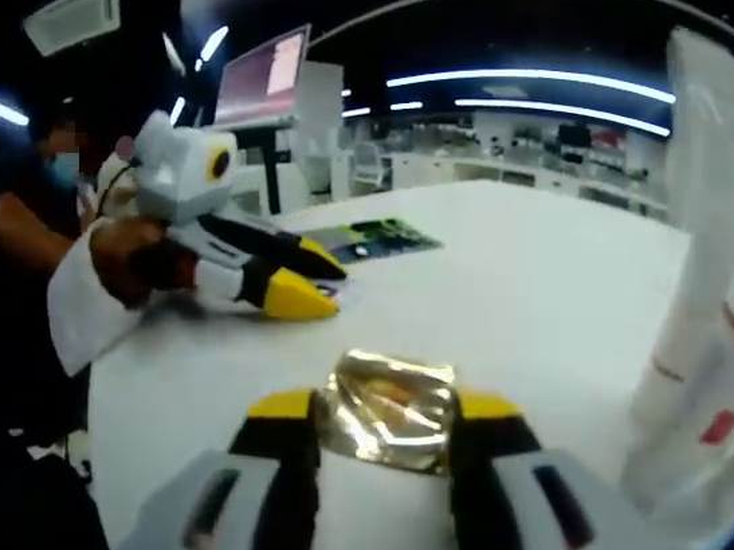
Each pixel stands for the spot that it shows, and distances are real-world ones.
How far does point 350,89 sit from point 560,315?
217.26 inches

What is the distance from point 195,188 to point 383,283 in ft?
0.542

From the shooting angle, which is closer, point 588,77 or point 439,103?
point 588,77

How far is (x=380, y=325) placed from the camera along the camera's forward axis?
0.180 metres

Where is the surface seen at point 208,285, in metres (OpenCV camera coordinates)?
(-0.106, 0.007, 0.167)

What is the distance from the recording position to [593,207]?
0.603m

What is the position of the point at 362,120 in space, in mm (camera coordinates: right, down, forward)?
(-111, -2854, 4628)

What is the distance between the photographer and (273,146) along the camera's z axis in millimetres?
690

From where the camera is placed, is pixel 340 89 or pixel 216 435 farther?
pixel 340 89

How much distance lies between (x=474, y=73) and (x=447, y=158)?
276.9 cm

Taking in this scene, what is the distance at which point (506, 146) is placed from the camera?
4243mm

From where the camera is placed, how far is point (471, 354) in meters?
0.148

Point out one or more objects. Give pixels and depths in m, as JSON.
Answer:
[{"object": "green sachet", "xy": [368, 238], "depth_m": 0.336}, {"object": "gold sachet", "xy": [392, 407], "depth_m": 0.116}]

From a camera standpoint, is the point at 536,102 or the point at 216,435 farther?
the point at 536,102

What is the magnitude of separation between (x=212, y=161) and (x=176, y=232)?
56 mm

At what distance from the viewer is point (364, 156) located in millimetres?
3288

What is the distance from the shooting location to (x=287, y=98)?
0.503 metres

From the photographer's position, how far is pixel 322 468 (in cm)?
9.1
